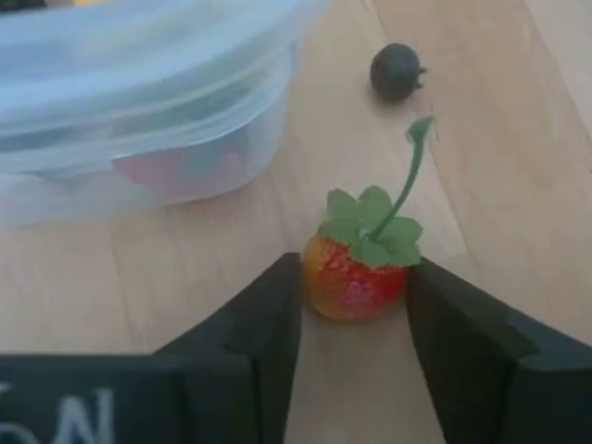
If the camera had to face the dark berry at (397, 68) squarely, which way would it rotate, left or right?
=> right
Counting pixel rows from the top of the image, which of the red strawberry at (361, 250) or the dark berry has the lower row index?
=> the dark berry
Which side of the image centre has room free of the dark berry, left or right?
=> left
